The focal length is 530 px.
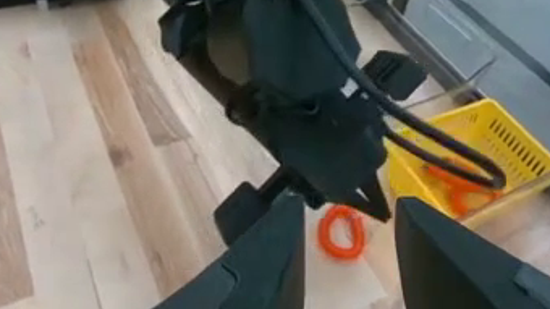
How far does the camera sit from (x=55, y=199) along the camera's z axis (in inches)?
19.17

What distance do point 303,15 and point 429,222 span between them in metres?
0.188

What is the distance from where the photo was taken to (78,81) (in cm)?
58.9

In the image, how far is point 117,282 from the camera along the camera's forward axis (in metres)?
0.442

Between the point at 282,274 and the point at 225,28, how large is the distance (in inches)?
8.78

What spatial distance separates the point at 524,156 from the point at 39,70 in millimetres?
534

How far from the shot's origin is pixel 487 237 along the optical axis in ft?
1.655

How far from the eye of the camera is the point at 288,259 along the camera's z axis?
77 mm

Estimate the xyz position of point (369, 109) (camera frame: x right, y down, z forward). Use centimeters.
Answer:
(5.5, -2.6, 29.9)

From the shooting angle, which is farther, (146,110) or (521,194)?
(146,110)

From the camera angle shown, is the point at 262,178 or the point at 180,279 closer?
the point at 180,279

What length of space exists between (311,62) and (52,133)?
0.367 m

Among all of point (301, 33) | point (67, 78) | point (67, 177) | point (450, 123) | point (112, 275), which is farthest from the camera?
point (67, 78)

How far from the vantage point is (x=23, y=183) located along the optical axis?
49.5 cm

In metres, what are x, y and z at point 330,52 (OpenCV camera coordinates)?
(0.029, -0.052, 0.265)

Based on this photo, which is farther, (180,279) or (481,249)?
(180,279)

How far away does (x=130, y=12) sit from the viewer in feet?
2.251

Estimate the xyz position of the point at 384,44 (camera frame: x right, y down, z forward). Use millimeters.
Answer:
(148, -149, 695)

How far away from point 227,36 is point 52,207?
0.290 metres

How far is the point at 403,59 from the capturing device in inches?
14.25

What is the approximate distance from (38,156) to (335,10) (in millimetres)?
367

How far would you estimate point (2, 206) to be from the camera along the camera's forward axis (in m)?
0.476

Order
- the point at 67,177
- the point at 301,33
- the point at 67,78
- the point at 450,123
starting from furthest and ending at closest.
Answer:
the point at 67,78 → the point at 450,123 → the point at 67,177 → the point at 301,33
